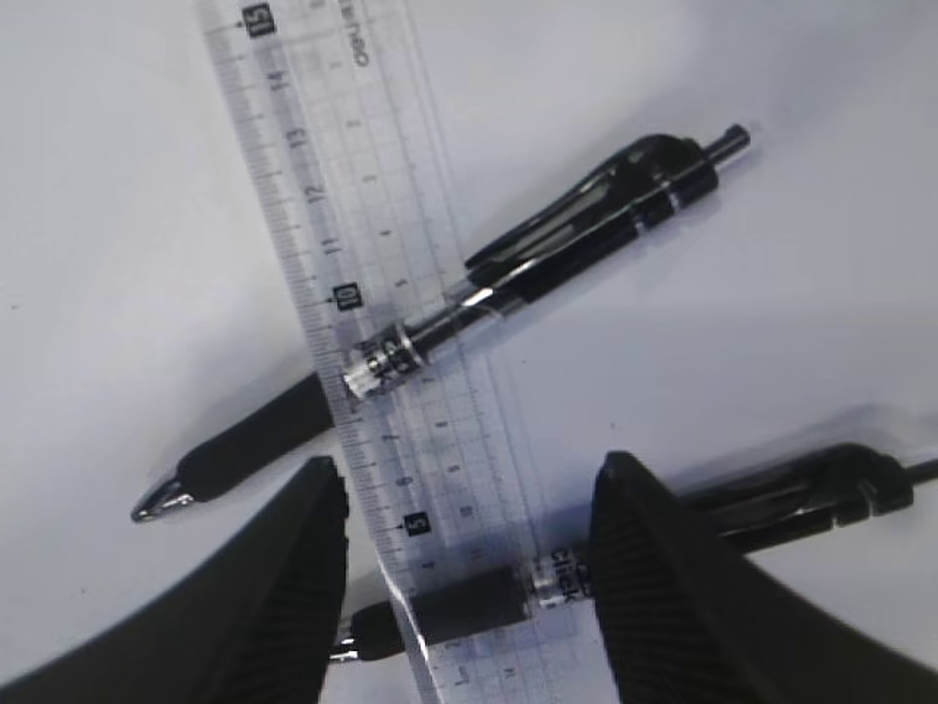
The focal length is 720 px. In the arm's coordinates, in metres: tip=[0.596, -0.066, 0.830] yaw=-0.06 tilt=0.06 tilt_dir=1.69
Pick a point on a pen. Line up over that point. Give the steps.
Pen: pixel (842, 484)
Spot straight below the gripper: (463, 384)
Offset right in the picture ≈ 0.079 m
Offset up in the picture ≈ -0.019 m
Picture right, in the arm's axes = (cos(yaw), sin(yaw)) = (cos(-0.06), sin(-0.06)) = (0.998, -0.060)
Picture up, in the arm's axes = (-sin(yaw), cos(yaw)) = (0.060, 0.998)
Move = offset right × picture right + offset up × picture up = 0.079 × (0.998, -0.060) + (-0.019) × (0.060, 0.998) = (0.078, -0.024) m
Target = tip + move = (0.596, -0.066) + (0.078, -0.024) = (0.674, -0.090) m
Distance to move = √(0.078² + (-0.024)²) = 0.082 m
Lined up before the move (within 0.02 m)? 0.082 ≥ 0.02, so no
